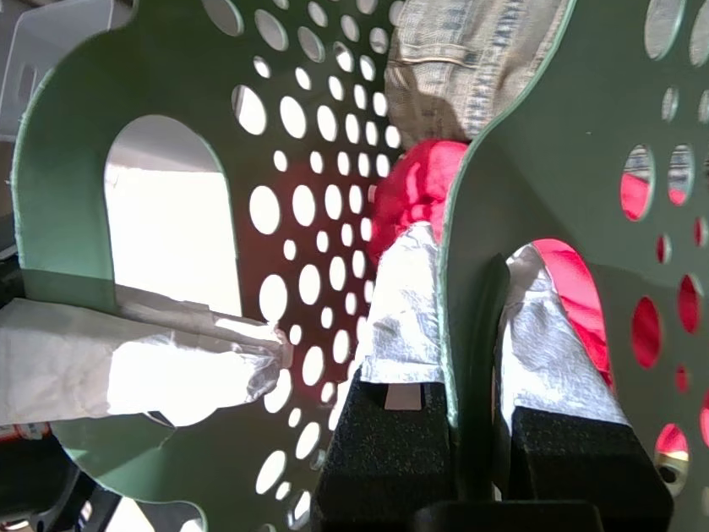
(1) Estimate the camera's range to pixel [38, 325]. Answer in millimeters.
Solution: 155
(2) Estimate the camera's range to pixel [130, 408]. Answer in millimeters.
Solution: 153
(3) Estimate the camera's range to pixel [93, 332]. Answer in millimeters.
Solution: 151
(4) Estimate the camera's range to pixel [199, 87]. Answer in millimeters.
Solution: 198
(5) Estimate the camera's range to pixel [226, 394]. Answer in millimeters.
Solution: 158
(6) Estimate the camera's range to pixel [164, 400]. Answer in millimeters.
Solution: 154
